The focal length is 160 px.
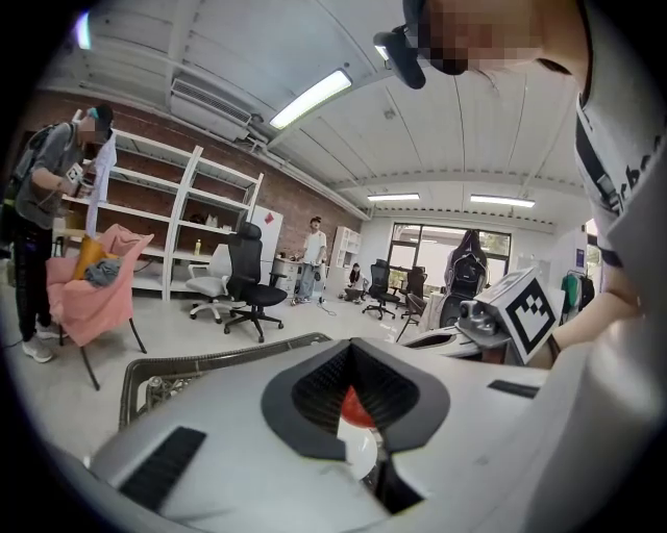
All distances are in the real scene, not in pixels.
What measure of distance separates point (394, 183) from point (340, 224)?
1.874 m

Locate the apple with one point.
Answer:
[355, 407]

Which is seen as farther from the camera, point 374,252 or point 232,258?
point 374,252

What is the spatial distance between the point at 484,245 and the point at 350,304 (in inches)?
136.53

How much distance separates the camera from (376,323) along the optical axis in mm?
2382

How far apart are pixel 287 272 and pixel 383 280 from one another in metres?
1.773

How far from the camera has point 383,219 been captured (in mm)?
4210

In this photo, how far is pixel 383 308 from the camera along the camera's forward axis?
8.968 ft

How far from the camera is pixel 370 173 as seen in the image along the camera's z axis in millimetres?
2721

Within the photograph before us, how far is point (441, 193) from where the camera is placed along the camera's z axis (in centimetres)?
266.1

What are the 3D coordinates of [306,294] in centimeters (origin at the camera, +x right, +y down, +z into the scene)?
(-59.1, 57.8, 269.3)

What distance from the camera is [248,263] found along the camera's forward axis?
154.0cm

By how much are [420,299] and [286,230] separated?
264.7 cm

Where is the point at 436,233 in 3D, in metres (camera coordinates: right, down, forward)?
(2.470, -0.723, 3.608)

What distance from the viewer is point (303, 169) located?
302.2 centimetres

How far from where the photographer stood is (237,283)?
1.255 metres

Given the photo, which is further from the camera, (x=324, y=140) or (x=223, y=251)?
(x=324, y=140)

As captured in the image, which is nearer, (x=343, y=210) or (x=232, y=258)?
(x=232, y=258)
